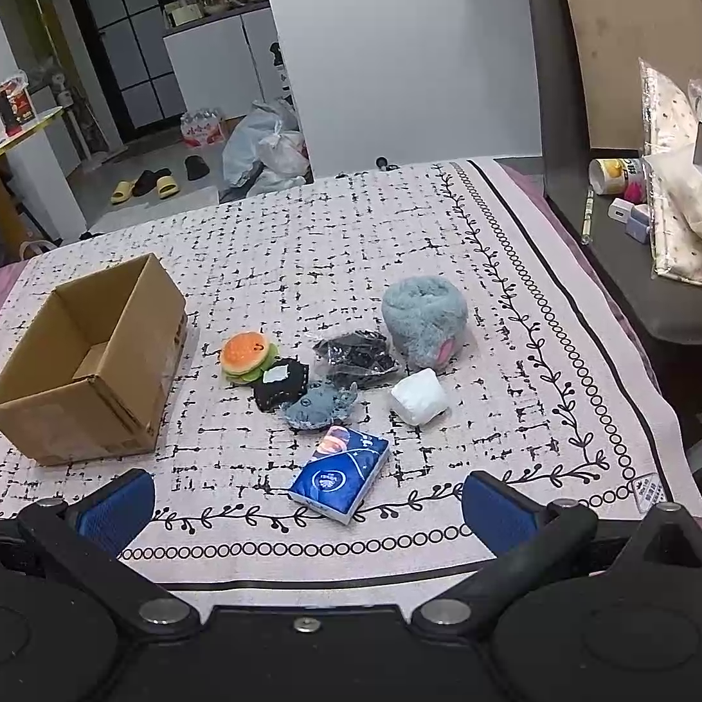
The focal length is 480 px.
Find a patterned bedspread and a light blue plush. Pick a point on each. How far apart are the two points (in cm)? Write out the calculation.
Patterned bedspread: at (558, 408), depth ≈ 35.0 cm
Light blue plush: at (422, 309), depth ≈ 40.3 cm
Gap across the image ≈ 13.3 cm
Depth gap = 40.3 − 35.0 = 5.3 cm
Distance = √(gap across the image² + depth gap²) = √(13.3² + 5.3²) = 14.3 cm
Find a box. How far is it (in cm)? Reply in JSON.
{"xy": [83, 387], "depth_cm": 34.4}
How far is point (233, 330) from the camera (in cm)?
53.3
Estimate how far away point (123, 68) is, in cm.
274.4
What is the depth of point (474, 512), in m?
0.119
